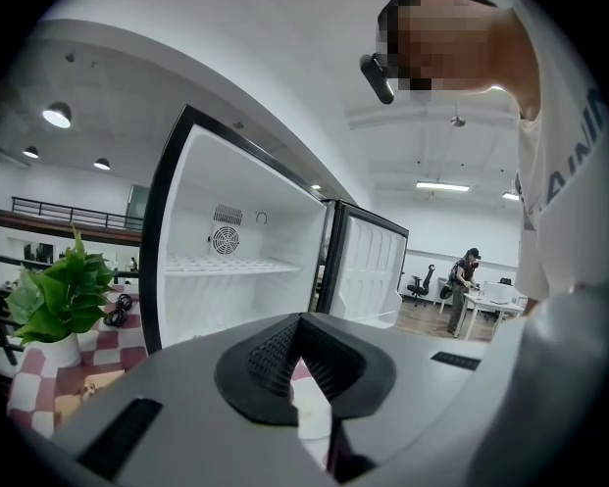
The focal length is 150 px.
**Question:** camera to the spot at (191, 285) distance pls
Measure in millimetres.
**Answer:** 333 mm

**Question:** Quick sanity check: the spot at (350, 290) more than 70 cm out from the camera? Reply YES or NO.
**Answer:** NO

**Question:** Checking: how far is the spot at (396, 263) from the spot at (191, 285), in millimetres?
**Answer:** 725 mm

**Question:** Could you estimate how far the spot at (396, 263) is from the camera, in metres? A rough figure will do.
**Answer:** 0.56 m

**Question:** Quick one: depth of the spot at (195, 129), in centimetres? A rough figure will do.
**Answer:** 13 cm

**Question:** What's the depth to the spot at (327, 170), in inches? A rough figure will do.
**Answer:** 76 in

